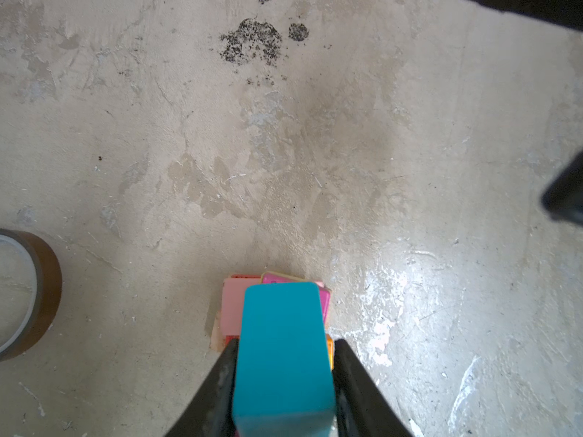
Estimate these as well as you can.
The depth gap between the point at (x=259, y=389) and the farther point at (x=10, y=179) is 0.129 metres.
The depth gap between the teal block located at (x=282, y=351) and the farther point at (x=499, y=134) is 0.128 metres.
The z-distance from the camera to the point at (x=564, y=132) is 0.210 metres.
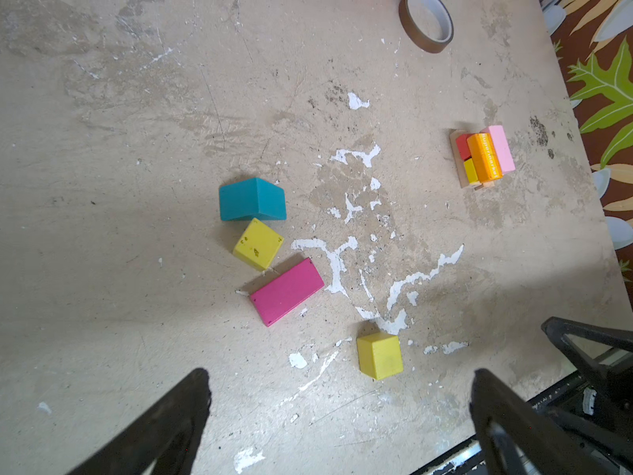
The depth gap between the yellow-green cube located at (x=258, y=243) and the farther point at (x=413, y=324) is 0.069 metres.
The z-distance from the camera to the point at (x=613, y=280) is 0.452 metres.
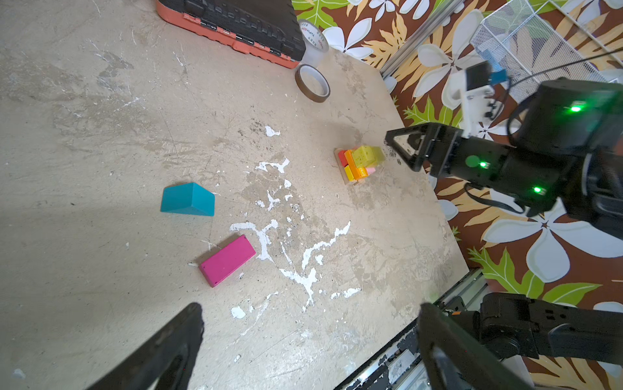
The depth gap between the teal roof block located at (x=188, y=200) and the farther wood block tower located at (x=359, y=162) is 0.171 metres.
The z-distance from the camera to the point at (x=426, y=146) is 0.302 metres.
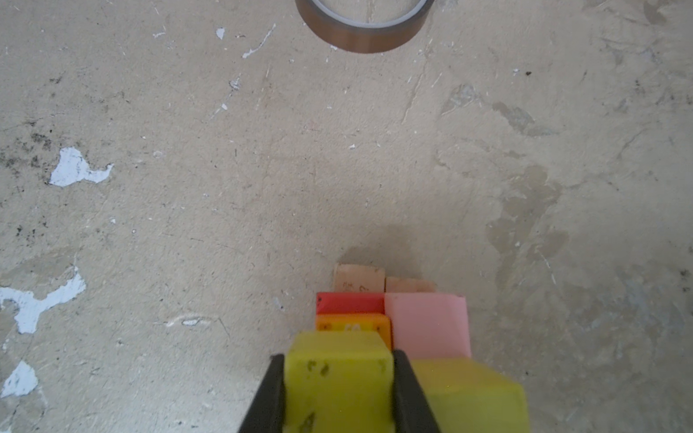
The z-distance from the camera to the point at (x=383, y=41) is 0.182 metres.
